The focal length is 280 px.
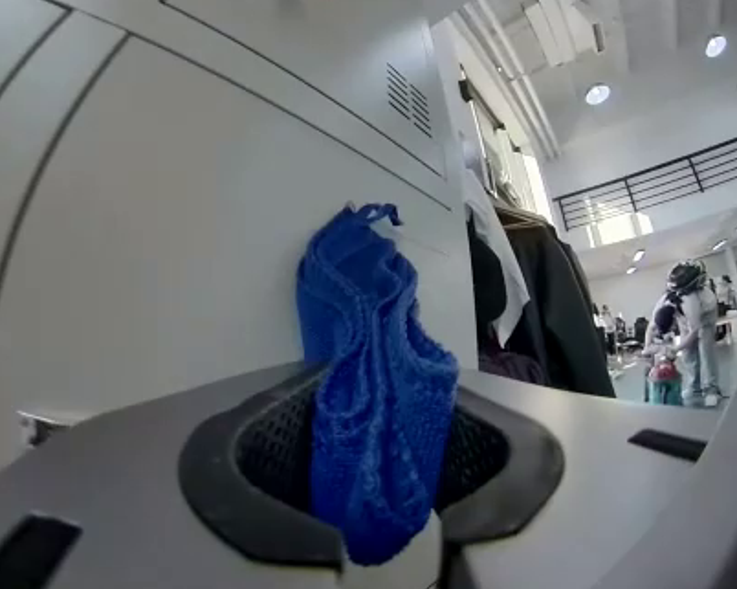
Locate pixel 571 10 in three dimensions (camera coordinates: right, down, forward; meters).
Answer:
(2.995, -3.779, 2.053)

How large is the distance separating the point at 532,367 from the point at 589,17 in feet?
16.798

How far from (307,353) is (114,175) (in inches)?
4.03

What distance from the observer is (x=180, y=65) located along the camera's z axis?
0.079 m

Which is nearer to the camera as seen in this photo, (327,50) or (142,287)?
(142,287)

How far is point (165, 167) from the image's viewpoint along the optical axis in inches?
3.19

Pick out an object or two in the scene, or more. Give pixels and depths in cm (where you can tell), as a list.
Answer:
- cloth (373, 375)
- door (125, 255): 7.3 cm

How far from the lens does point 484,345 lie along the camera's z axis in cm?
76.7

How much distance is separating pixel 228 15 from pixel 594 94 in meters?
6.153

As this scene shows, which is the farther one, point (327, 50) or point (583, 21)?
point (583, 21)

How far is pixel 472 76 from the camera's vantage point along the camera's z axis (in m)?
2.993

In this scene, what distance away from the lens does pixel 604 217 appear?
4.250 m

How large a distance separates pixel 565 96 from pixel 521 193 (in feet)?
7.248

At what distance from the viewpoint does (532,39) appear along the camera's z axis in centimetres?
267.5

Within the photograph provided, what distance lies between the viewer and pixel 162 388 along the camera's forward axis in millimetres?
80

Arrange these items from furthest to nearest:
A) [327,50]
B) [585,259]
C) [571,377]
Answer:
1. [585,259]
2. [571,377]
3. [327,50]

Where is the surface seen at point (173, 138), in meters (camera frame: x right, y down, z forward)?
(-0.077, -0.057, 0.082)

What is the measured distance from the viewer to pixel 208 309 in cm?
9.4
